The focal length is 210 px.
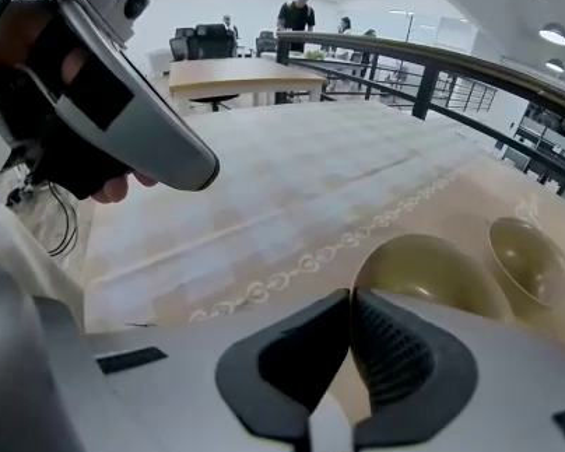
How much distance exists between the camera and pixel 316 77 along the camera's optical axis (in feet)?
3.225

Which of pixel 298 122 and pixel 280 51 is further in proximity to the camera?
pixel 280 51

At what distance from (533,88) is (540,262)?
638 mm

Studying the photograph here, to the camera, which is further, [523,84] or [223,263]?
[523,84]

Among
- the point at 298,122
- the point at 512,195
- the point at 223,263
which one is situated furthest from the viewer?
the point at 298,122

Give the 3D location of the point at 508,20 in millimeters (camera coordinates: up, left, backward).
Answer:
(3671, -3736, -1146)

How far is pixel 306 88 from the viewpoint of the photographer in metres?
0.995

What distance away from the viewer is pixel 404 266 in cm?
12.7

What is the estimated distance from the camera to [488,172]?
29.6 centimetres

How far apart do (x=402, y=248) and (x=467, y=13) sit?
14.412 feet

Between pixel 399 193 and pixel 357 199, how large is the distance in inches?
2.65

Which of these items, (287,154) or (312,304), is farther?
(287,154)

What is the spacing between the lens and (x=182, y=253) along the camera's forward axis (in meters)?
0.215

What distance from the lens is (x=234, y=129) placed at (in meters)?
0.415

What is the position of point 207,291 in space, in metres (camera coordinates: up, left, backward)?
(-0.055, 0.064, -0.187)

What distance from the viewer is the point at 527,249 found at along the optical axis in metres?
0.135

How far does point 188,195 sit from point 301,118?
326 millimetres

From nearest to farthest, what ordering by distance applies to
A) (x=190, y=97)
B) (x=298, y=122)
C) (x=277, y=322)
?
(x=277, y=322) < (x=298, y=122) < (x=190, y=97)

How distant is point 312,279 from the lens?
0.617 feet

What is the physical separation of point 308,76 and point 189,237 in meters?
1.144

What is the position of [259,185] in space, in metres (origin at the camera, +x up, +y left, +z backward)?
(0.052, 0.031, -0.284)

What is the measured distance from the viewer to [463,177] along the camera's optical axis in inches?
11.31

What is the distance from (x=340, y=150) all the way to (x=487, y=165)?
0.362 metres
